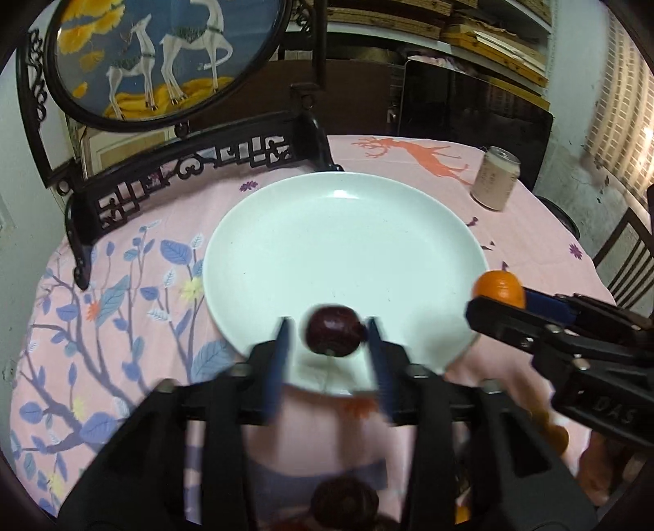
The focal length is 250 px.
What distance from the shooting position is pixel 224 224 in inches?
8.87

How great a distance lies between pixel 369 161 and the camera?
393mm

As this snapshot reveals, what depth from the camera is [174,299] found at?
197 mm

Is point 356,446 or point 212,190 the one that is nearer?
point 356,446

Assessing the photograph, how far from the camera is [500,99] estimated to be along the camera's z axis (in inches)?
33.88

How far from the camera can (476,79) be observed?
0.76 metres

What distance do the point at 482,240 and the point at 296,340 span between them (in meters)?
0.25

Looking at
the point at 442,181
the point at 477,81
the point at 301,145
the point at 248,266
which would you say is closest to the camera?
the point at 248,266

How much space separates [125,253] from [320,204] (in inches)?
9.65

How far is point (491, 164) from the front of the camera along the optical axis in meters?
0.29

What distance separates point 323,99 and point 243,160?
740 millimetres

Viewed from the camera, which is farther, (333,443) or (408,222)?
(408,222)

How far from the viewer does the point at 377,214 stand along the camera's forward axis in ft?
0.93

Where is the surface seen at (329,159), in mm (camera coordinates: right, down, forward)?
(4, -140, 335)

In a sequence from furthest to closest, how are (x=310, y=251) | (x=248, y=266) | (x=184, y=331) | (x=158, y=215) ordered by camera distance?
(x=158, y=215)
(x=310, y=251)
(x=248, y=266)
(x=184, y=331)

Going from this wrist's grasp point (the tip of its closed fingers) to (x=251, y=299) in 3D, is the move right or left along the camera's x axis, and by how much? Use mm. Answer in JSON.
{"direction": "left", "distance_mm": 61}

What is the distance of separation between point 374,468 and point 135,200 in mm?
379

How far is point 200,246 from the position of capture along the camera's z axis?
0.802ft

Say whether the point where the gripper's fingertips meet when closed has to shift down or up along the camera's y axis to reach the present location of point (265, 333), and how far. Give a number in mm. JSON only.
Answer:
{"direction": "down", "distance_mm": 20}

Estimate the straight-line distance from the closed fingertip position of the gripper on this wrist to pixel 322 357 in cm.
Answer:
4.9

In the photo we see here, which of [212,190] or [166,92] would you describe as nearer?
[166,92]

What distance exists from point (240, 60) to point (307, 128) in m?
0.14

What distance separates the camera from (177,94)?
0.20 m

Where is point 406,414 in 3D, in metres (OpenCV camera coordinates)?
(0.025, 0.048, 0.064)

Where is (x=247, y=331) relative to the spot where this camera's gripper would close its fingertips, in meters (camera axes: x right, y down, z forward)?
(-0.056, 0.016, 0.035)

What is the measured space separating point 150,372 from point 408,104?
3.636 ft

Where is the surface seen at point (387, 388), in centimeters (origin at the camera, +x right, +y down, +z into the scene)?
(2.0, 4.3, 7.4)
